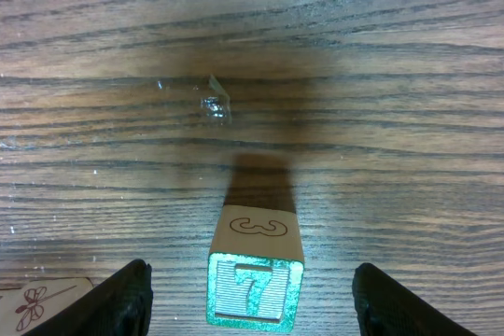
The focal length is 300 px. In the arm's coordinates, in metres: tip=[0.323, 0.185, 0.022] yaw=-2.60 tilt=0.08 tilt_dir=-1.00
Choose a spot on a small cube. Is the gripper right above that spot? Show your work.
Small cube: pixel (257, 252)
Where the gripper would land: (259, 278)
Error right in the image ≈ -0.001 m
Error up in the image ≈ 0.009 m
Image right, in the arm's axes = (cos(yaw), sin(yaw)) = (cos(-2.60), sin(-2.60)) = (-0.857, -0.516)
Image up, in the arm's axes = (-sin(yaw), cos(yaw)) = (0.516, -0.857)
Move = error right × image right + error up × image up = -0.001 × (-0.857, -0.516) + 0.009 × (0.516, -0.857) = (0.006, -0.007) m
Target = tip + move = (0.323, 0.185) + (0.006, -0.007) = (0.329, 0.178) m
Distance to move = √(0.006² + (-0.007)²) = 0.009 m
Lined up (within 0.02 m)? 0.009 < 0.02, so yes
